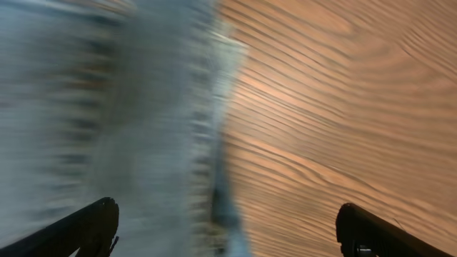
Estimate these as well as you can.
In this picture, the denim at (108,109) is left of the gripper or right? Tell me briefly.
Left, judging by the image.
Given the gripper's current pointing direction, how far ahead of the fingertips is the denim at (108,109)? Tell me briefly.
9.3 centimetres more.
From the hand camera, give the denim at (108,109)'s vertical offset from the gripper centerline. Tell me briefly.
Should be 0.8 centimetres up.
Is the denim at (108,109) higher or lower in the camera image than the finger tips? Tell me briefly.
In the camera image, the denim at (108,109) appears higher than the finger tips.
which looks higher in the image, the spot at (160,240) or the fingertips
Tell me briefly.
In the image, the fingertips appear higher than the spot at (160,240).
